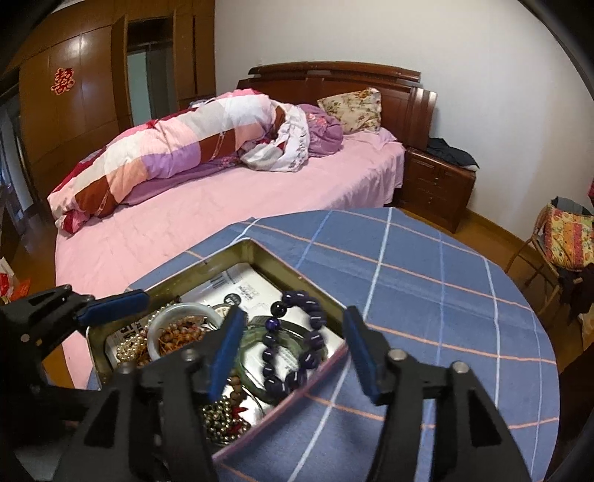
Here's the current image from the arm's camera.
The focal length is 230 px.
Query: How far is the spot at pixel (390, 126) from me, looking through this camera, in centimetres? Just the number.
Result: 136.2
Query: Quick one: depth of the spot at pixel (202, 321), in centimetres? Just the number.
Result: 19.5
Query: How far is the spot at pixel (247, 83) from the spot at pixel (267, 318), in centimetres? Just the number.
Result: 262.4
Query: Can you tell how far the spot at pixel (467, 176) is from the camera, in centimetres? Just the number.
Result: 107.4
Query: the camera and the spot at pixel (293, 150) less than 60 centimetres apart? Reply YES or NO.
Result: NO
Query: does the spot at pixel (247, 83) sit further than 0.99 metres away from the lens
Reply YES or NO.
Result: YES
